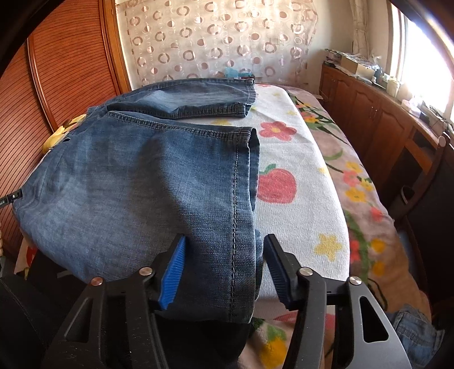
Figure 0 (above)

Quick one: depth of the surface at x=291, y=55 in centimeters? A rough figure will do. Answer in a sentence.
The surface at x=291, y=55 sits about 141 cm away.
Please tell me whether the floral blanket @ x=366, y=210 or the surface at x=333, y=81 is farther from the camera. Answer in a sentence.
It would be the surface at x=333, y=81.
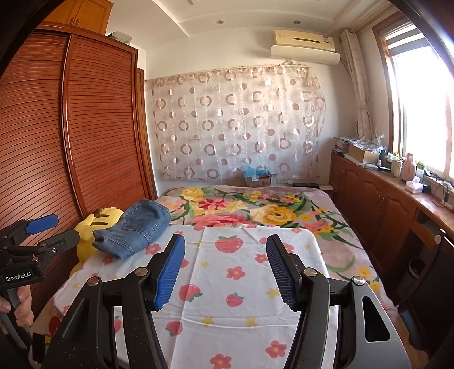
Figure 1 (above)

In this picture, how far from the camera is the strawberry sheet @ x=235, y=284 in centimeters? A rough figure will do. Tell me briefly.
Approximately 35 cm.
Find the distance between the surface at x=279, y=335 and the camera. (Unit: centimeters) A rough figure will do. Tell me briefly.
Maybe 23 cm.
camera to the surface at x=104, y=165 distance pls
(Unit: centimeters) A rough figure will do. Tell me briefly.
Approximately 87 cm.
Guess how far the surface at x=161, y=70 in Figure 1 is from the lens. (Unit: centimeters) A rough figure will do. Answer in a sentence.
It's roughly 182 cm from the lens.
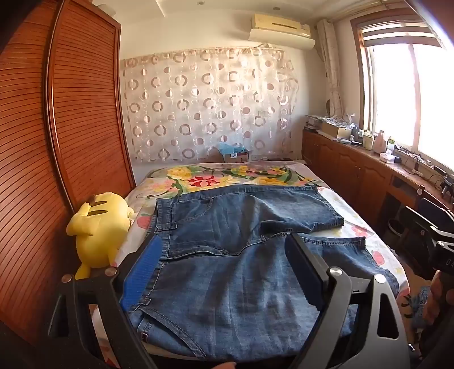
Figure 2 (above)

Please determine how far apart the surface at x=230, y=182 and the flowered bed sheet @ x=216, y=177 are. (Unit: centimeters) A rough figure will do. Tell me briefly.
About 14 cm, straight-line.
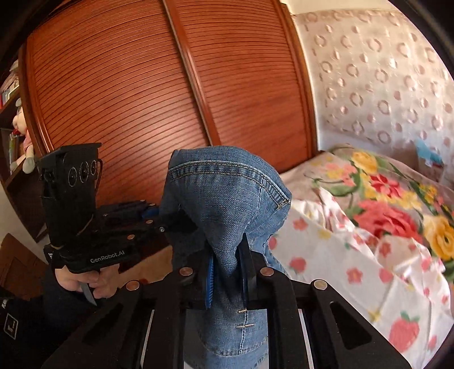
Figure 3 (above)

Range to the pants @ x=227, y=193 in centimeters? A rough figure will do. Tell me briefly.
Roughly 10 cm from the viewpoint.
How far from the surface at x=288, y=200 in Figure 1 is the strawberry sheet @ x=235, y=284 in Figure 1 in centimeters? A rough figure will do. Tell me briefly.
Approximately 116 cm.
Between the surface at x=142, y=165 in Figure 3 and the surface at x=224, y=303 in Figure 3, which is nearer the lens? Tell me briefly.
Going with the surface at x=224, y=303 in Figure 3.
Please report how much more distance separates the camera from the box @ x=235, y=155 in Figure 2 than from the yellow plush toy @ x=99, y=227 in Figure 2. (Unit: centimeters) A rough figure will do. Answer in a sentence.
The box @ x=235, y=155 in Figure 2 is 156 cm farther back.
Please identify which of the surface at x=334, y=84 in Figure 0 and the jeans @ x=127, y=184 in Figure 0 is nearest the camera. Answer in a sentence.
The nearer one is the jeans @ x=127, y=184 in Figure 0.
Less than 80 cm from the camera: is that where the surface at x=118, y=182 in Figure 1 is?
No.
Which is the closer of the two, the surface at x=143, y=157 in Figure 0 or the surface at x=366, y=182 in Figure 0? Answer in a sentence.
That would be the surface at x=143, y=157 in Figure 0.
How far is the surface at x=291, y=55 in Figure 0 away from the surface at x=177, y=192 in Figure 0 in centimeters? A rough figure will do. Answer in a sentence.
That's roughly 216 cm.
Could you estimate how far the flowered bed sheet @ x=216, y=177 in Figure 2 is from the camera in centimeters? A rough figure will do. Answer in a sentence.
The depth is 136 cm.
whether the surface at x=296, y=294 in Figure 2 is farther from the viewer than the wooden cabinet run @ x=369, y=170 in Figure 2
No.
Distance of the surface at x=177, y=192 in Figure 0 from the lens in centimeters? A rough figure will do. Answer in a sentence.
The camera is 13 cm from the surface at x=177, y=192 in Figure 0.
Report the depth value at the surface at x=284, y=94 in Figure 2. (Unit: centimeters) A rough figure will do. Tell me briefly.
191 cm.
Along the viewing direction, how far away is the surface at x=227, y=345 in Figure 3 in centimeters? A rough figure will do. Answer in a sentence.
I'd say 9 cm.
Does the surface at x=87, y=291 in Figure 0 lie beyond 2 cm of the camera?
Yes.
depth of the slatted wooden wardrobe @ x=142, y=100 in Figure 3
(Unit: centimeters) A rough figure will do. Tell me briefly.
About 50 cm from the camera.
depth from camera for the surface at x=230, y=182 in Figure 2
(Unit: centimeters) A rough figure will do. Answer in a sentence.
I'd estimate 128 cm.
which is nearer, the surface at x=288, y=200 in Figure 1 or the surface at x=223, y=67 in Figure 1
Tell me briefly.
The surface at x=288, y=200 in Figure 1, it seems.
